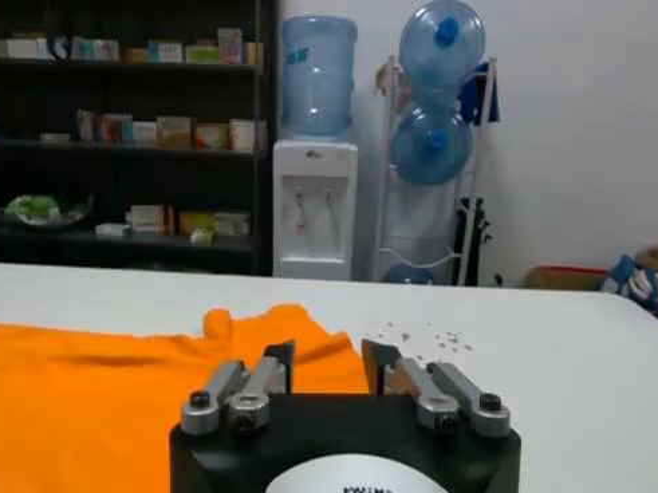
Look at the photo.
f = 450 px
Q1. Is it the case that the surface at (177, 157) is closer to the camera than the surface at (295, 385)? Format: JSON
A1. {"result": false}

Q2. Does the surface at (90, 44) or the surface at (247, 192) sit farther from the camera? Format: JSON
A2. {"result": "surface at (247, 192)"}

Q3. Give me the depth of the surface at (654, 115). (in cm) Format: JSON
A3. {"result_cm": 179}

